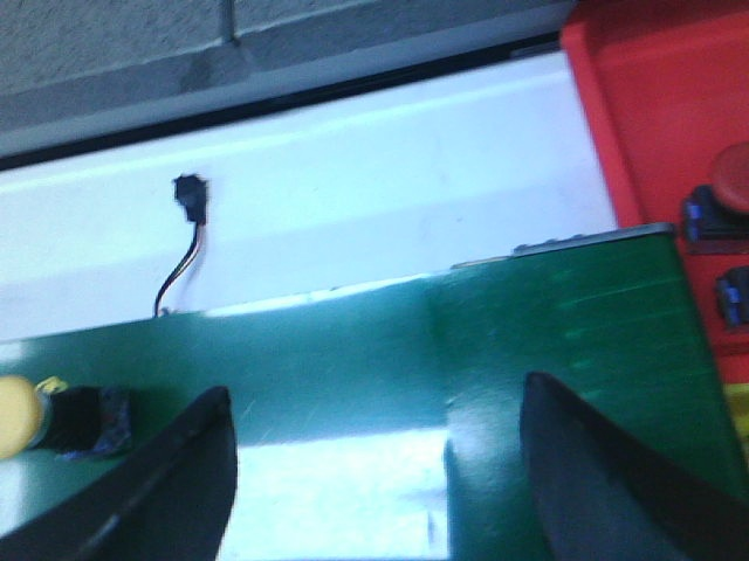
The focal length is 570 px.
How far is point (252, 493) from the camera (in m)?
0.285
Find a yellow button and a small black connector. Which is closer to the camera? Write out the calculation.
Yellow button: at (21, 411), depth ≈ 24.3 cm
Small black connector: at (191, 189), depth ≈ 42.1 cm
Compare the depths: 24.3 < 42.1
Closer to the camera: yellow button
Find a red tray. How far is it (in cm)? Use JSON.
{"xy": [659, 64], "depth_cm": 37.2}
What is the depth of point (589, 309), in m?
0.270
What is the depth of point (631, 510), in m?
0.072
